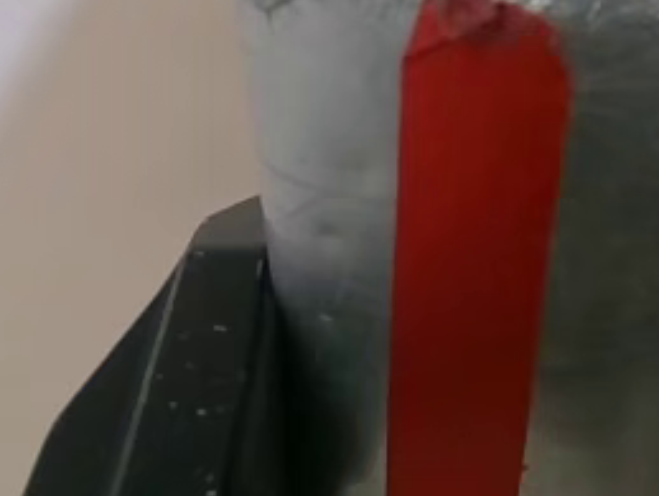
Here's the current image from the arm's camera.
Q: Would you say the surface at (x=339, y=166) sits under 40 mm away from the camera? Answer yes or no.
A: No.
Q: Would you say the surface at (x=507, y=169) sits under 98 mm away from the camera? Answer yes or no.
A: Yes.
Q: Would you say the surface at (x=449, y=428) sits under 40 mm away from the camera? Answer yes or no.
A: No.
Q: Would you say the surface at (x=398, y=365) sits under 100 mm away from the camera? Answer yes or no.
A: Yes.
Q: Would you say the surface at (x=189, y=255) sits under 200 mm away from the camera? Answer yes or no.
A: Yes.
